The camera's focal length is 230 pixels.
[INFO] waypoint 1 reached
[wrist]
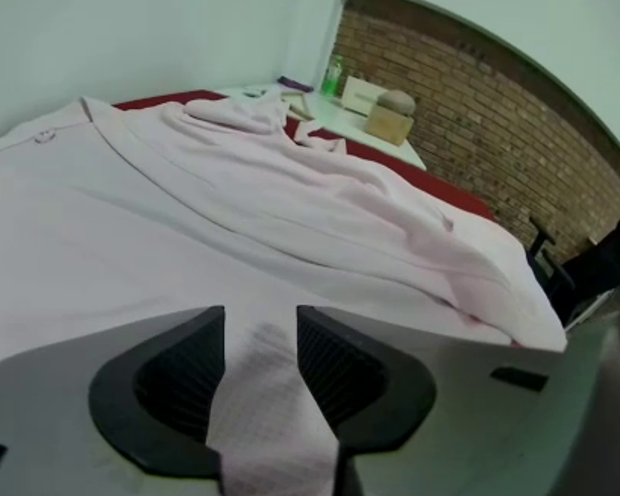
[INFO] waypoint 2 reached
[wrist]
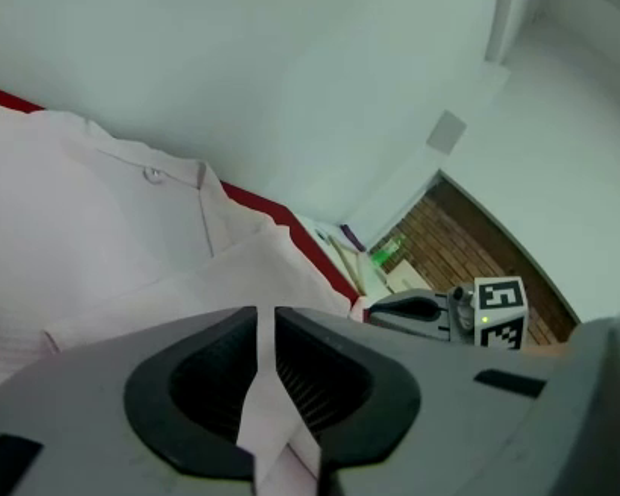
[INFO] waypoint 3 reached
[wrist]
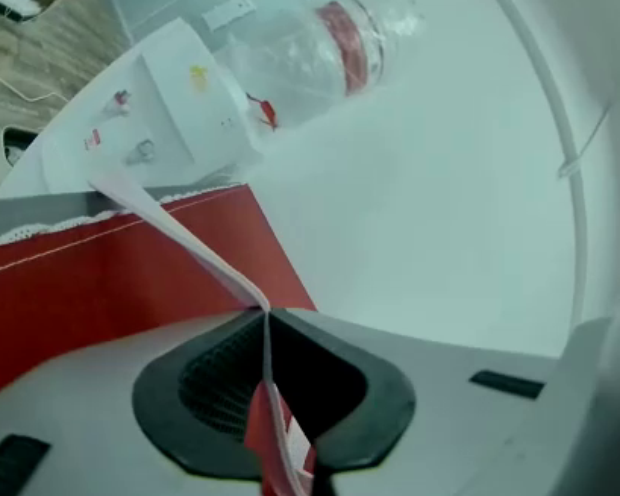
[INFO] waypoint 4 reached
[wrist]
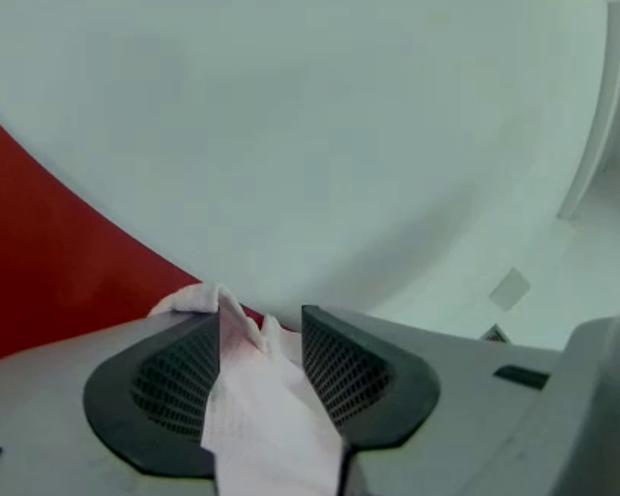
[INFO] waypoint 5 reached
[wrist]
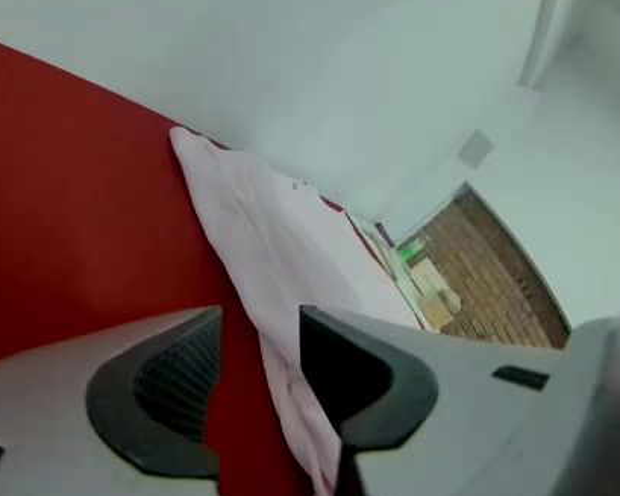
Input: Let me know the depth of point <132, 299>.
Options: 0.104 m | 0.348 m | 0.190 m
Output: 0.104 m
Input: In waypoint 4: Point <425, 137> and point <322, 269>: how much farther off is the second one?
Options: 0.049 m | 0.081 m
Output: 0.081 m
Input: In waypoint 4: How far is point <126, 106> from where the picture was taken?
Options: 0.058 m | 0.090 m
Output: 0.090 m
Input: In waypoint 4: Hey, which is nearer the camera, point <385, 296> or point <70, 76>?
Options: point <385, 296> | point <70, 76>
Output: point <70, 76>
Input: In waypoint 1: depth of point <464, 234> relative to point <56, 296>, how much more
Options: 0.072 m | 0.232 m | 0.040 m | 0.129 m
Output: 0.232 m
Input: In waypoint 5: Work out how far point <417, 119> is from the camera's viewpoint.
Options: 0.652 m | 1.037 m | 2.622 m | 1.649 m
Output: 0.652 m
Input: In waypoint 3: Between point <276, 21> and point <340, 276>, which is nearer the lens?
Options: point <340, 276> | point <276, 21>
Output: point <276, 21>
